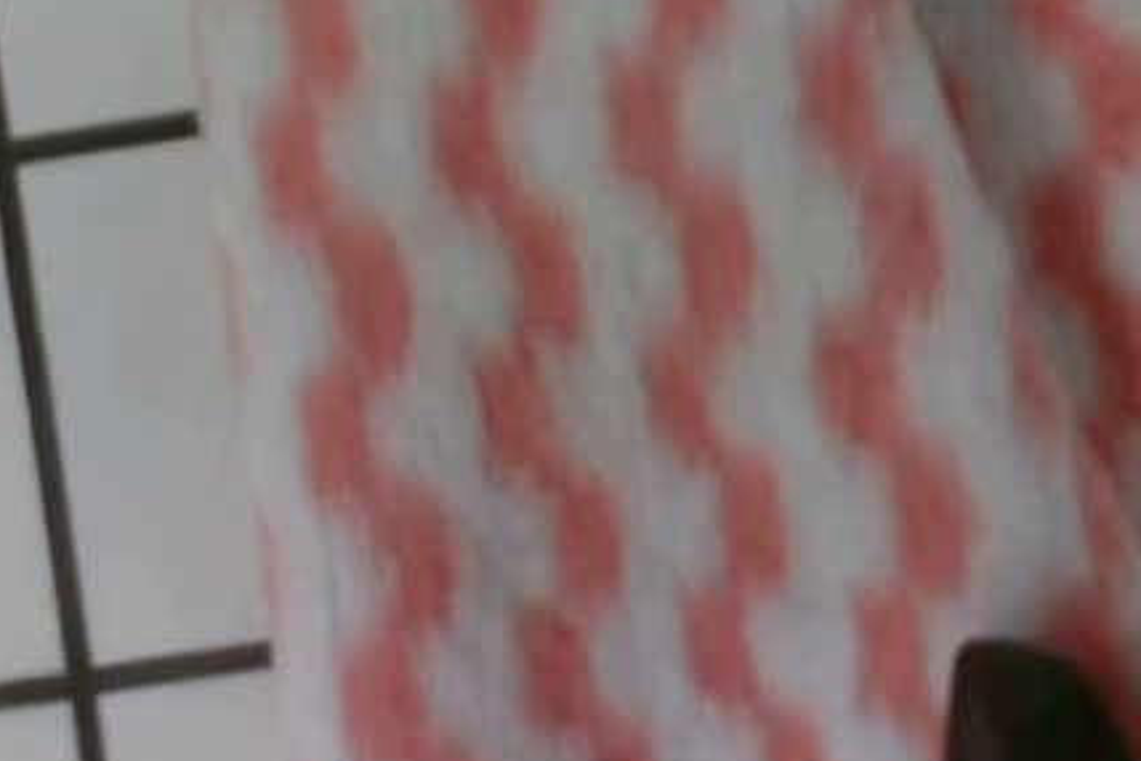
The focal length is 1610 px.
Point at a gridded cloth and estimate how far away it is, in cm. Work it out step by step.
Location: (660, 437)
Edge pixels: (248, 467), (1046, 372)
Span in the image = √((1046 - 248)² + (467 - 372)²) = 804 px
Actual span ≈ 6.8 cm
Distance from the camera = focal length × actual span / span in the image = 1610 × 6.8 / 804 = 13.6 cm
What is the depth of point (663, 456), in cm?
13.8
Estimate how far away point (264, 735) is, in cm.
14.5
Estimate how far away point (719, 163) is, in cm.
13.7
